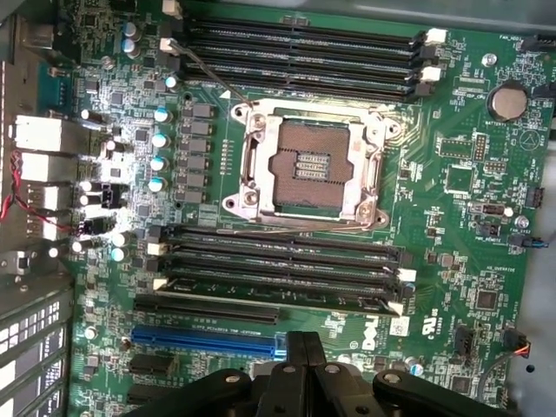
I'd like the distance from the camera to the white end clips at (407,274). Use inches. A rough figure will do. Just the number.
8

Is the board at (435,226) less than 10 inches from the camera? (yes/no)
Yes

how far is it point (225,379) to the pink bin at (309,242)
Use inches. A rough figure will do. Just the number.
No pink bin in this image

